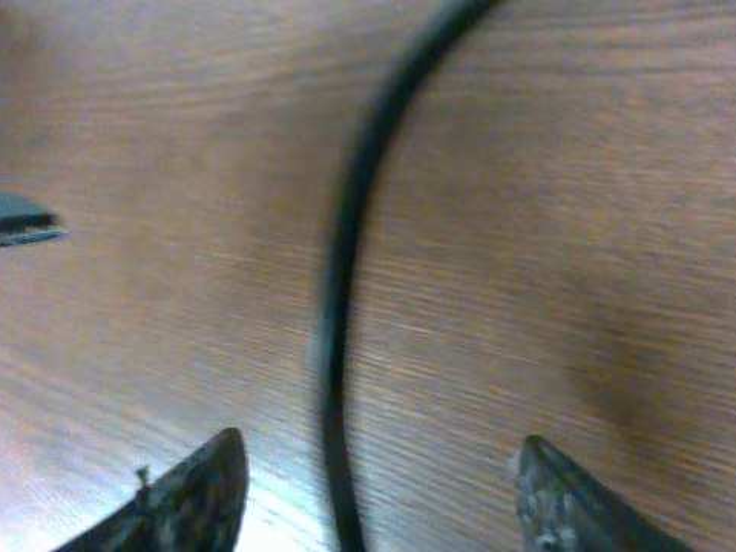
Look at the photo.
- Pick the farther one: the surface at 629,399 or the surface at 55,163.
- The surface at 55,163 is more distant.
- Checking: how far is the surface at 9,170 from my camera right now in cm?
- Its depth is about 37.5 cm.
- Give the depth of the surface at 658,49 relative to the camera. Report lengths in cm.
- Its depth is about 12.8 cm.
- Which is closer: the surface at 601,210, the surface at 55,307?
- The nearer one is the surface at 601,210.
- How far does the surface at 601,210 sit from the surface at 508,354 in cm?
- My estimate is 4.4 cm.
- What is the depth value of the surface at 508,354 in cm?
- It's roughly 12.9 cm from the lens.
- Distance from the surface at 629,399 to the surface at 55,307 in cm?
- roughly 28.5 cm
